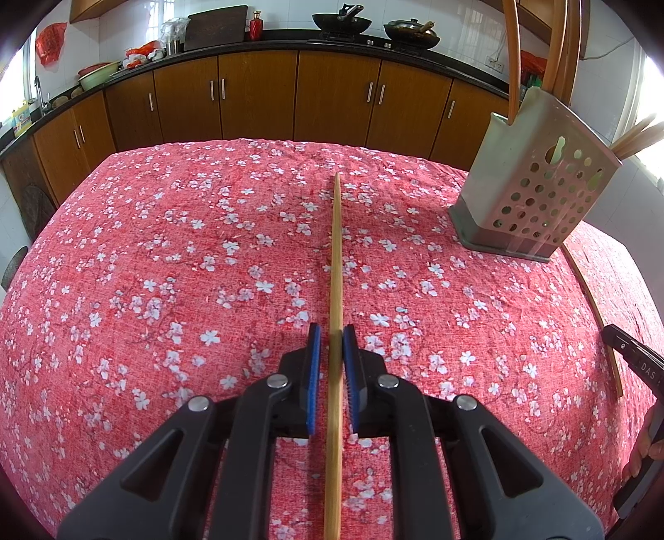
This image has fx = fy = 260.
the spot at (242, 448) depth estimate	0.048 meters
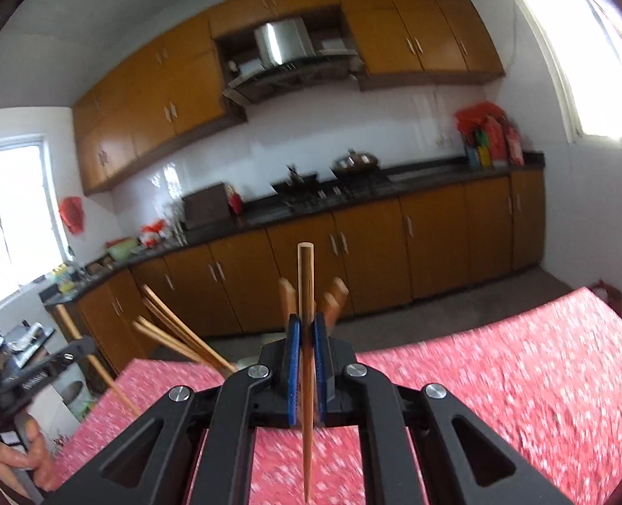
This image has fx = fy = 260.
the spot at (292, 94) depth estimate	1.665 meters
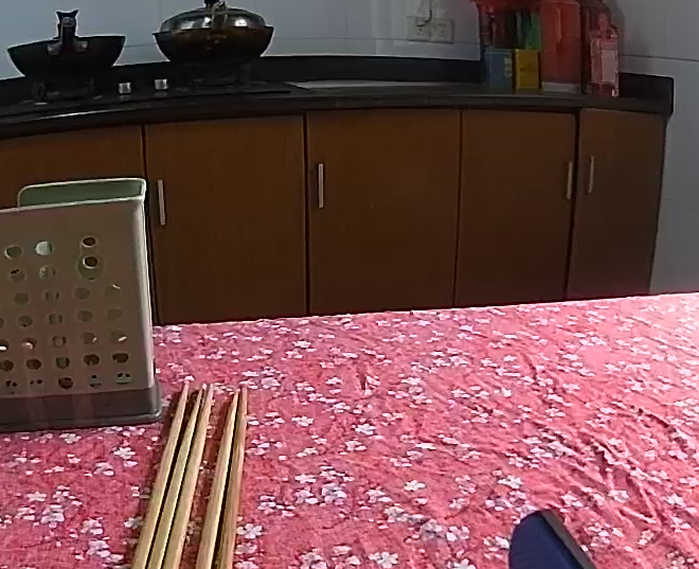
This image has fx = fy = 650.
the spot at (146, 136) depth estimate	1.408 meters
